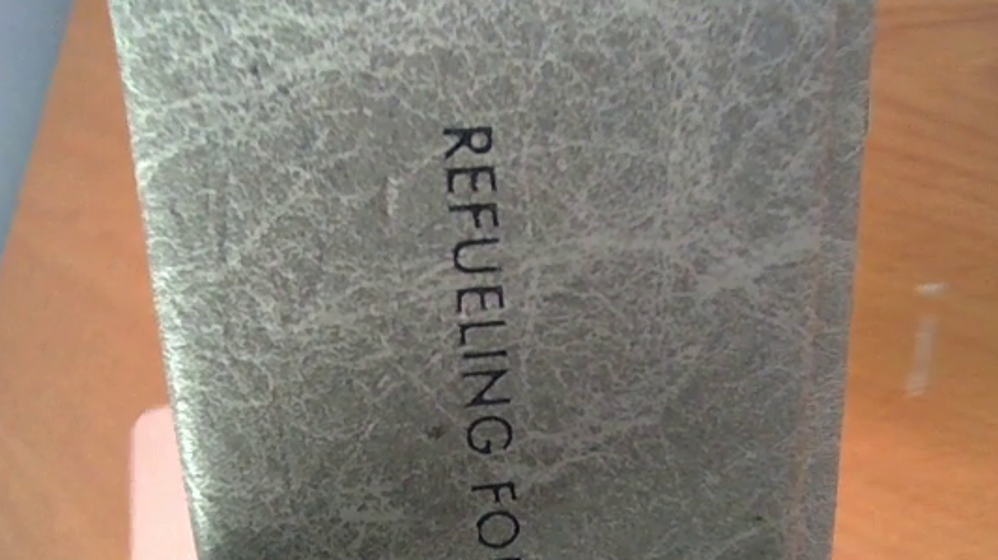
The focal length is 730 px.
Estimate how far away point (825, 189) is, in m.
0.07
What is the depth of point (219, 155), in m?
0.06
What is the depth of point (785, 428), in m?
0.08
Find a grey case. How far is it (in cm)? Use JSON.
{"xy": [499, 170], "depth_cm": 6.7}
